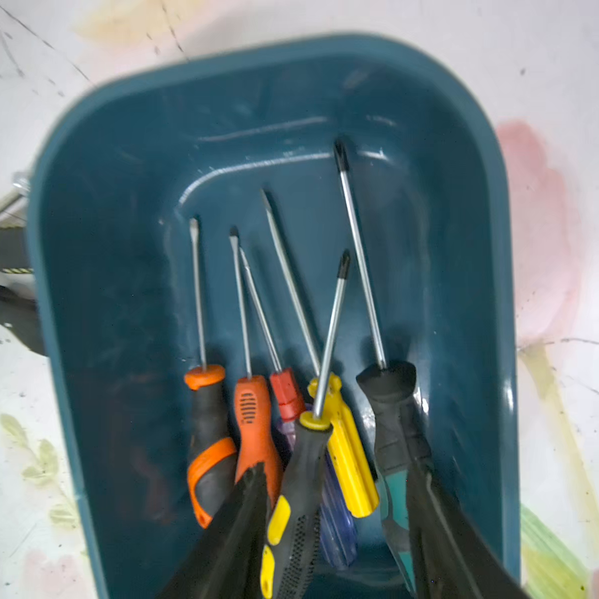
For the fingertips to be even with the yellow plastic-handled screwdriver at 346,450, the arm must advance 0.057 meters.
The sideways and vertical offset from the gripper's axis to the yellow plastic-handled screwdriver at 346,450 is 0.005 meters to the right and 0.055 meters down.
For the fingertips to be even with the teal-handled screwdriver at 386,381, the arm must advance 0.058 meters.
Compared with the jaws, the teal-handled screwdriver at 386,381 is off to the right.
